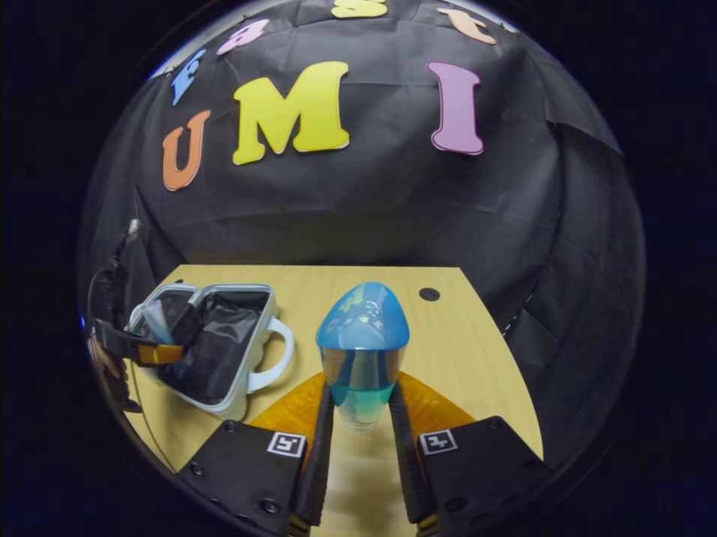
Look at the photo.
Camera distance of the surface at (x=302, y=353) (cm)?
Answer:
It's about 44.4 centimetres away.
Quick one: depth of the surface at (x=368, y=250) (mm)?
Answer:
Depth: 787 millimetres.
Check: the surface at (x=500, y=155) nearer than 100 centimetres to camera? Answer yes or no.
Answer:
Yes
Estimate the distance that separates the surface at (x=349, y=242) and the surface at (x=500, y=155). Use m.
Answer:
Looks like 0.588 metres.
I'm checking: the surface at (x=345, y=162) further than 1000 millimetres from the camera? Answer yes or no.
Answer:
No
